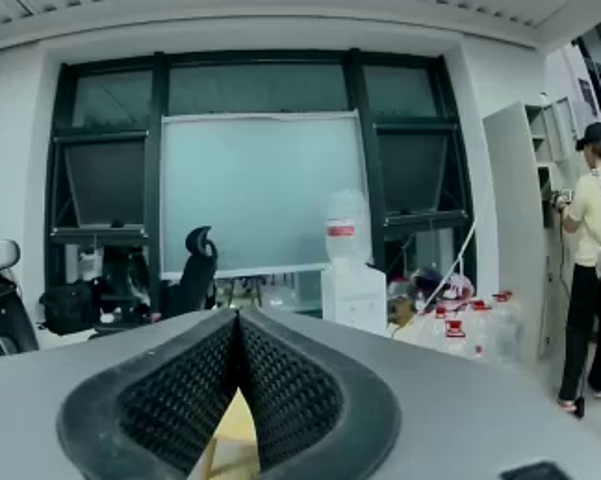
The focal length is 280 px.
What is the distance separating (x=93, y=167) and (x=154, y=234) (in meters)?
0.803

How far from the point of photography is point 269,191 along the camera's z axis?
2095 millimetres

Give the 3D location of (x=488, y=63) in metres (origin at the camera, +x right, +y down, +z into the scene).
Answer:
(1.774, -1.445, 2.046)

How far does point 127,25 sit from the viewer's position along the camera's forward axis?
4.634 ft

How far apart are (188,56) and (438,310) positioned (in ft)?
8.789

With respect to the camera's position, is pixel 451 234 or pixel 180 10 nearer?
pixel 180 10

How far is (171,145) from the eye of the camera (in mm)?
1901

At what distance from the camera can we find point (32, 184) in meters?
1.479

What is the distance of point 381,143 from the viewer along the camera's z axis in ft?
7.318

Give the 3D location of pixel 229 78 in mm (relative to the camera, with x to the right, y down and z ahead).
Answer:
(-568, -1330, 2020)

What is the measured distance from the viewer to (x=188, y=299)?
146.2 centimetres

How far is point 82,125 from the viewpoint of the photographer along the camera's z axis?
1.820 metres

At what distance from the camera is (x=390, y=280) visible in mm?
2773

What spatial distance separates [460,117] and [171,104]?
251.1 cm

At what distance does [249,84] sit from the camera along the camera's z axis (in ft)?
6.764

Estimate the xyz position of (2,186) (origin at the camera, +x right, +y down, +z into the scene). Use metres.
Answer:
(-2.161, -0.263, 1.354)

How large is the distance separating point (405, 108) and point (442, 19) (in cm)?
85.9

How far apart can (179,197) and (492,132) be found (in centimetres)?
248.0

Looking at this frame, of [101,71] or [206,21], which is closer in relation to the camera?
[206,21]

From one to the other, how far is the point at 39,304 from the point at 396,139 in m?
3.096

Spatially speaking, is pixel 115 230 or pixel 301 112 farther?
pixel 301 112
